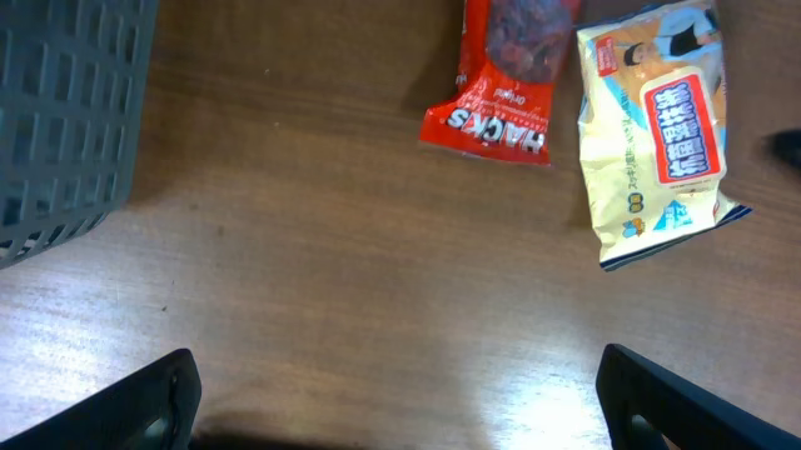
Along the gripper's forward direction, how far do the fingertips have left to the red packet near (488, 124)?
275 millimeters

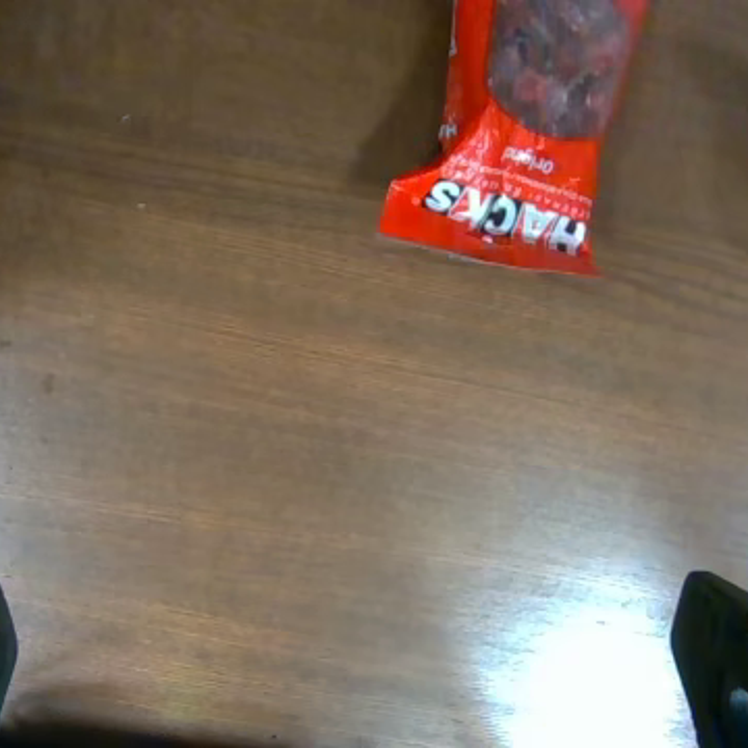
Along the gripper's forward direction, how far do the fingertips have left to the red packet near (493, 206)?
275 millimeters

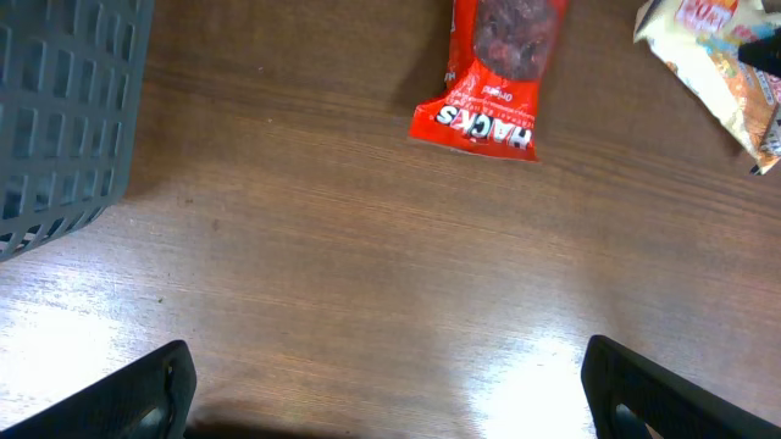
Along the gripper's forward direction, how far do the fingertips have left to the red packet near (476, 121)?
275 millimeters

